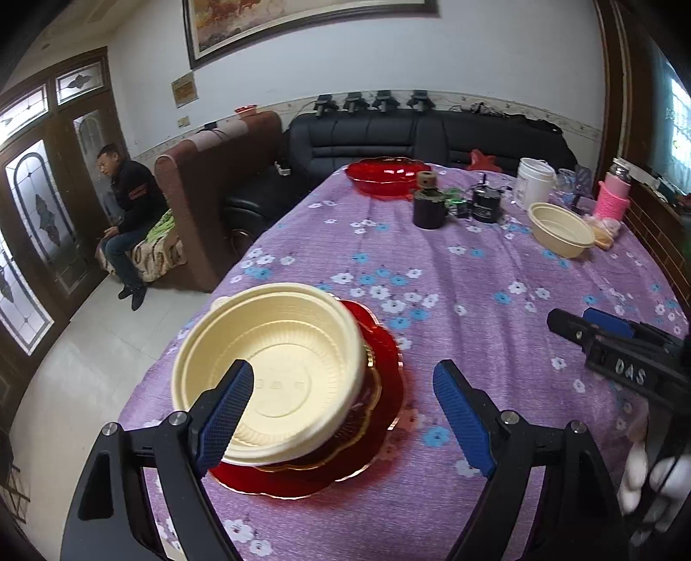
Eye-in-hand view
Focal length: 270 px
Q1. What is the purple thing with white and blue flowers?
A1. It is a tablecloth.

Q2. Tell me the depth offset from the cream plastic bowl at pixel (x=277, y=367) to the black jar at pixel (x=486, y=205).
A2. From the viewpoint, the black jar at pixel (x=486, y=205) is farther than the cream plastic bowl at pixel (x=277, y=367) by approximately 21.3 centimeters.

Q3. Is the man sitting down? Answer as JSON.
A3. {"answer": "yes"}

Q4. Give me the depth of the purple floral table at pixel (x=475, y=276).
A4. Seen from the camera, the purple floral table at pixel (x=475, y=276) lies at a depth of 33.7 centimeters.

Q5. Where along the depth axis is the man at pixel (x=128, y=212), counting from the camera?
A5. Seen from the camera, the man at pixel (x=128, y=212) lies at a depth of 134.1 centimeters.

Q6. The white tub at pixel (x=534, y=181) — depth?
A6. The distance from the camera to the white tub at pixel (x=534, y=181) is 41.7 centimeters.

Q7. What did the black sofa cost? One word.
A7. Unknown

